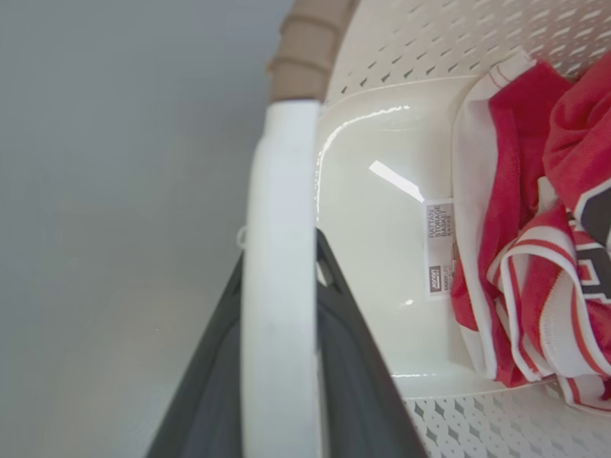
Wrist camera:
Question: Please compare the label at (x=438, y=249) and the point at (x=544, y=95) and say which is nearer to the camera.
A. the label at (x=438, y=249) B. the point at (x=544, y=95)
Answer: B

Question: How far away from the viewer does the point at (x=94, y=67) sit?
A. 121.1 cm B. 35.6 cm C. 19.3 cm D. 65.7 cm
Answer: C

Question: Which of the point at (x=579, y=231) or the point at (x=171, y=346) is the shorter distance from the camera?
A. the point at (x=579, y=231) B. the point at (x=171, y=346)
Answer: A

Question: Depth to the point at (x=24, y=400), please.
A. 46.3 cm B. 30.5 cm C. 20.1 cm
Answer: C

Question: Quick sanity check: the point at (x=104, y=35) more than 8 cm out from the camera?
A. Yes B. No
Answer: A

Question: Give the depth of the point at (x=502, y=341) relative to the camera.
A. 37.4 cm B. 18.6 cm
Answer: B

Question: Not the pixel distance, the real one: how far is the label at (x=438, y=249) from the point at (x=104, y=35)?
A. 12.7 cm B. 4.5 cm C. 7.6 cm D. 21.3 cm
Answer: D

